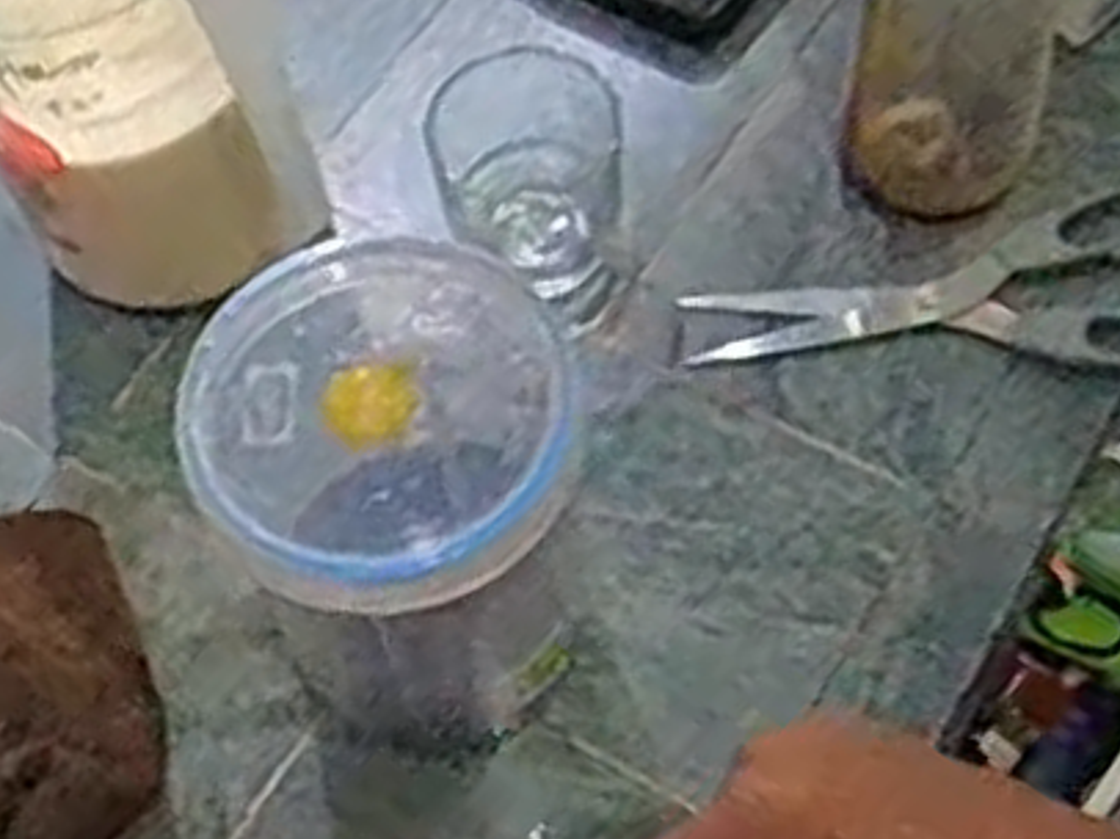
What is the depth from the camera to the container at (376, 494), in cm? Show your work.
Edges: (383, 237), (383, 741)
True size parallel to the image plane ≈ 16.3 cm
Apparent size = 741 - 237 = 504 px
Focal length ≈ 1850 px
Distance from the camera = focal length * true size / apparent size = 1850 * 16.3 / 504 = 59.8 cm
